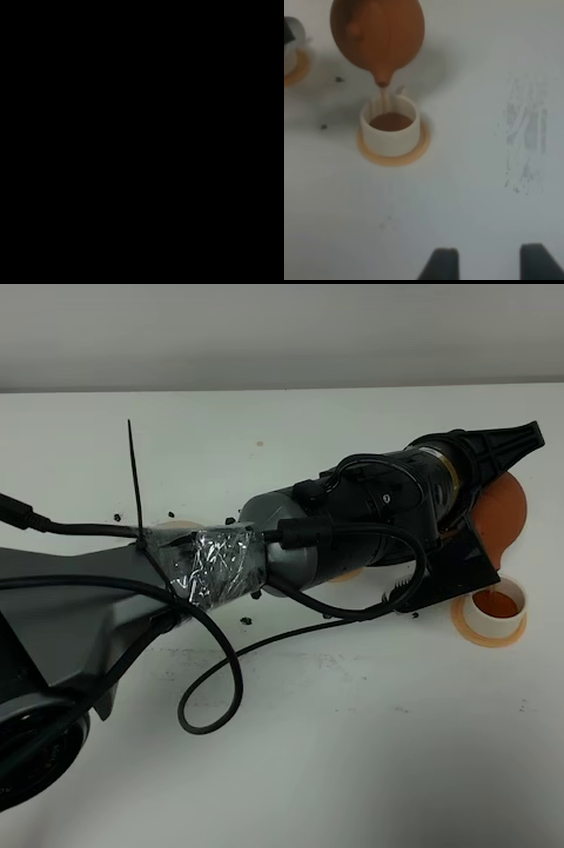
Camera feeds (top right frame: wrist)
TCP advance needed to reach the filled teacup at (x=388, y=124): 0.33 m
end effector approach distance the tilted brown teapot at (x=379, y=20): 0.27 m
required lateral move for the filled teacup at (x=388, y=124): Left
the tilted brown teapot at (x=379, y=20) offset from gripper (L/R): Left by 0.07 m
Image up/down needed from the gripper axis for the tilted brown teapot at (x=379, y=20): Up
